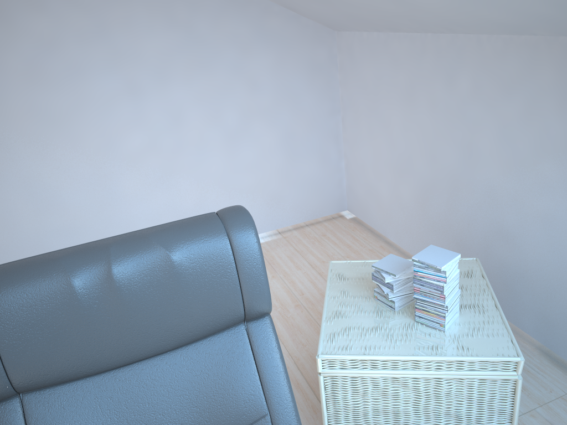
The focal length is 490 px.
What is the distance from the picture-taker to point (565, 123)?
2029 millimetres

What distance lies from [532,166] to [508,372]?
3.21ft

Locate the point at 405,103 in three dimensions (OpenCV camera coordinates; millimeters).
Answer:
(756, -681, 3056)

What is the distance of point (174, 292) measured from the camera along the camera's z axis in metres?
1.22

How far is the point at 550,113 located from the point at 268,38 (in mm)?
2050

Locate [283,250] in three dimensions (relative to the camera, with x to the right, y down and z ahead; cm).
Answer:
(0, 29, 378)

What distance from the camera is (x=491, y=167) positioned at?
249 centimetres

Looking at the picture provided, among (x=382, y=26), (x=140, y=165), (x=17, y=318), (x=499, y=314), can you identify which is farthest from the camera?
(x=140, y=165)

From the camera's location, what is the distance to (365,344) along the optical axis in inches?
74.8

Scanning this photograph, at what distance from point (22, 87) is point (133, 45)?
2.38ft

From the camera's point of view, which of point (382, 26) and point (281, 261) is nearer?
point (382, 26)

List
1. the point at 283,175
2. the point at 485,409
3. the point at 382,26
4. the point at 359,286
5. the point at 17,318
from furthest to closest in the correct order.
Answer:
the point at 283,175 > the point at 382,26 > the point at 359,286 > the point at 485,409 > the point at 17,318

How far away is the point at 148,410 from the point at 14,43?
104 inches

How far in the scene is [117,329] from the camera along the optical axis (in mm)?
1194

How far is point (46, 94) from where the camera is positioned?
3101 millimetres

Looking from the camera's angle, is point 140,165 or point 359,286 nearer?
point 359,286

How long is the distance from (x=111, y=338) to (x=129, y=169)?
2424 mm

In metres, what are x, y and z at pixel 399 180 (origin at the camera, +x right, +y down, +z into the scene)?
(0.79, -0.22, 3.34)

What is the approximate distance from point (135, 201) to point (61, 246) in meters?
0.59

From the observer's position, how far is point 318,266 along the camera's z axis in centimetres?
349

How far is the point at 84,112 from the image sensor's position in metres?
3.22

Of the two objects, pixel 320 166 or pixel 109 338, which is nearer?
pixel 109 338

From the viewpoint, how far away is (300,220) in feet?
13.4
